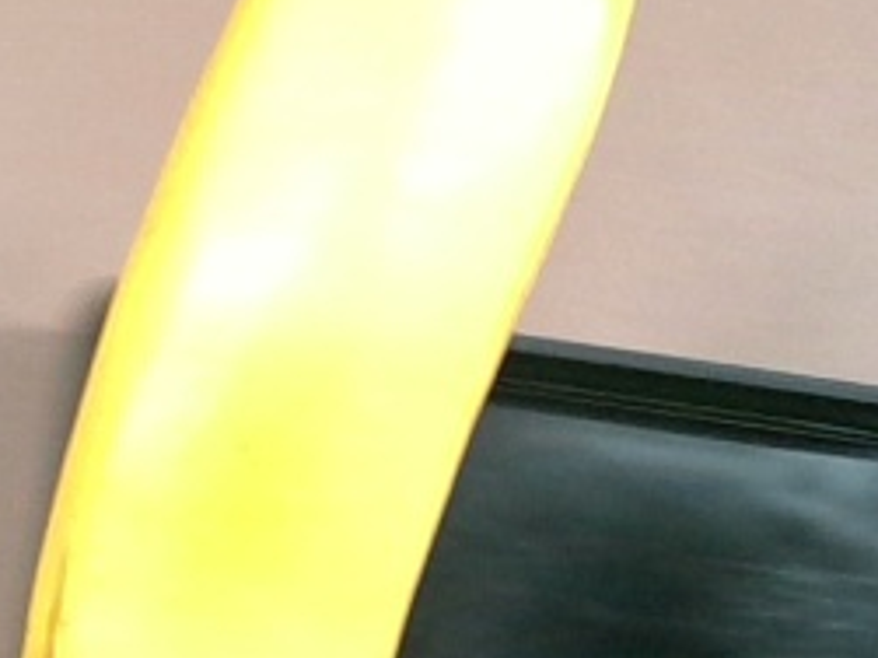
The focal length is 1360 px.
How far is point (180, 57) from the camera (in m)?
0.415
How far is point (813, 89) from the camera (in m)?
0.411
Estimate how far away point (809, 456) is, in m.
0.403
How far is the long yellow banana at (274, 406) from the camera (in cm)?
12.5
